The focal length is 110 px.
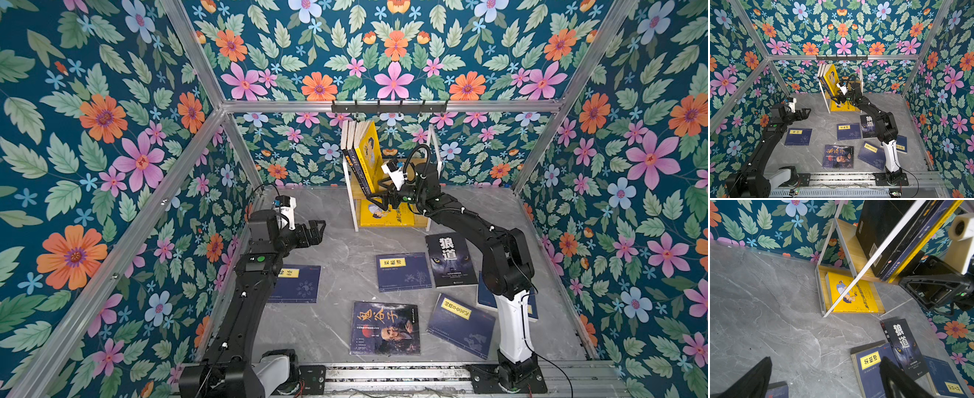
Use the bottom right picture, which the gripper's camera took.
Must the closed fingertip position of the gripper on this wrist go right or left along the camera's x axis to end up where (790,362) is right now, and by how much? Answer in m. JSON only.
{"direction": "left", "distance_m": 0.117}

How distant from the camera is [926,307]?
0.819ft

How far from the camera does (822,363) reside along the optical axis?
0.307 meters

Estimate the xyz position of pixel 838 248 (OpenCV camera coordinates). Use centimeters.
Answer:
(-2.4, -21.4, 50.7)

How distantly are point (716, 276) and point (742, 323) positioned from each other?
6.06 inches

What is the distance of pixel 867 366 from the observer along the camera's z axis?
36.0 cm

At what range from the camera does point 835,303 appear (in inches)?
12.03

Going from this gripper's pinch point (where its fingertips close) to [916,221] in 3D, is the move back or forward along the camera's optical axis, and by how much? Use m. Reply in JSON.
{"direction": "forward", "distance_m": 0.076}

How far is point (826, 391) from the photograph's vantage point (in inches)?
11.02

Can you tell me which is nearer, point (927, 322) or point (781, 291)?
point (781, 291)

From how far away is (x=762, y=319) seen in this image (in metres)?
0.276

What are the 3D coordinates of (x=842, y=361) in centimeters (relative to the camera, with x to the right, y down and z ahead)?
(-0.1, 17.9, 34.2)

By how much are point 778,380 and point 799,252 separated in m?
0.432

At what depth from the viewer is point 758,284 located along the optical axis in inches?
12.33

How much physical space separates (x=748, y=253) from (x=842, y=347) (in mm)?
444

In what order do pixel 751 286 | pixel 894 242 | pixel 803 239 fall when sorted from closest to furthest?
1. pixel 894 242
2. pixel 751 286
3. pixel 803 239

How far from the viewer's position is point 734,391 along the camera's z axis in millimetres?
52

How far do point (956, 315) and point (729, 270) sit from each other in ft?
3.495

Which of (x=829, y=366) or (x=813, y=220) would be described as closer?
(x=829, y=366)

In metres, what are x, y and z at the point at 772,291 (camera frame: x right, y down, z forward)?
(-0.225, -0.023, 0.327)

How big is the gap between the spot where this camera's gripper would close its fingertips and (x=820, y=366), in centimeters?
24.6

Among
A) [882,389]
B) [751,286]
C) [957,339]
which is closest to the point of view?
[751,286]

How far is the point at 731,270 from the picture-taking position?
0.290m

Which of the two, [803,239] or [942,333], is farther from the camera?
[942,333]

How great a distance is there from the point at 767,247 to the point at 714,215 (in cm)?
15.1

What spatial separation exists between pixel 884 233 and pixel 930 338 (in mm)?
669

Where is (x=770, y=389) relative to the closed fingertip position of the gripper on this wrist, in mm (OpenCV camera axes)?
(-143, 134, 128)
